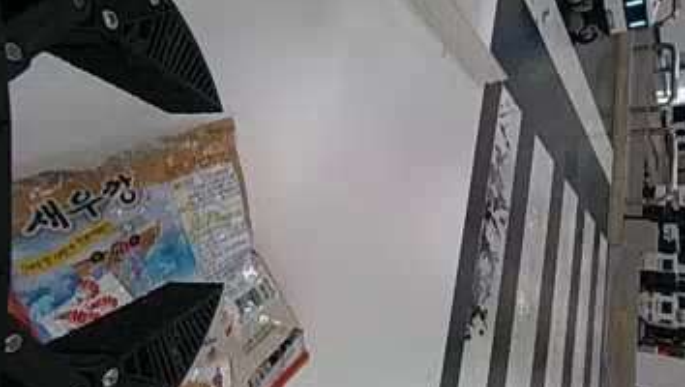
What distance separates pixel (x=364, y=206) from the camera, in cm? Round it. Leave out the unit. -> 47
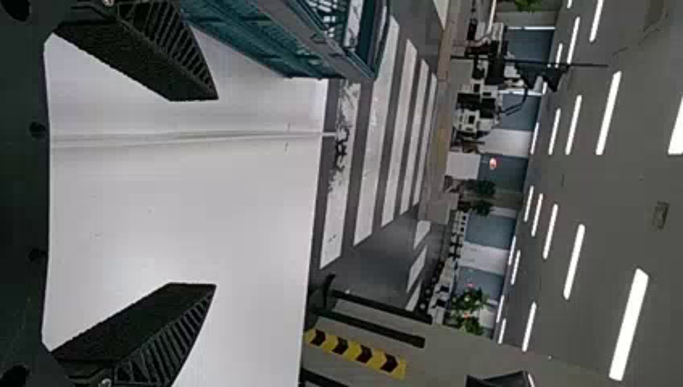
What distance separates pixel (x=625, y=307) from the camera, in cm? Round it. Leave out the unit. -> 368
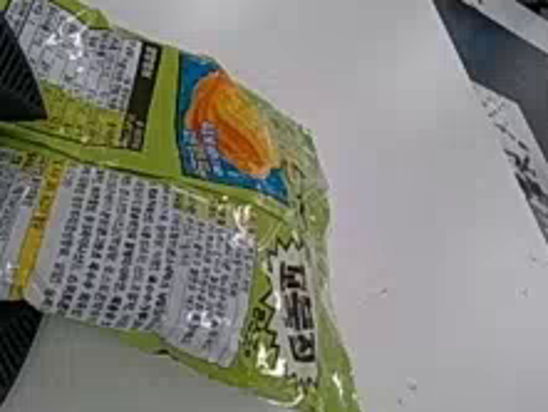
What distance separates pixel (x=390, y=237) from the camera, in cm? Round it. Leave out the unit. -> 34
